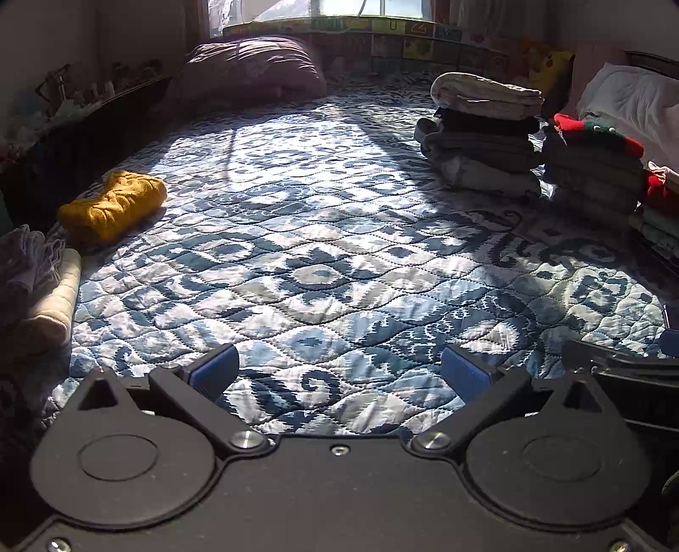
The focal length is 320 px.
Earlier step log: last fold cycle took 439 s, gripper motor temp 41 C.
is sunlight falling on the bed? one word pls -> Yes
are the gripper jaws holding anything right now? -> No, there's nothing between the jaws.
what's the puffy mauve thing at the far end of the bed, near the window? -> Looks like a pillow
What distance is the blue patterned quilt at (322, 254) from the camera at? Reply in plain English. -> 40.8 cm.
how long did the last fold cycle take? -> The last fold cycle took 439 s.
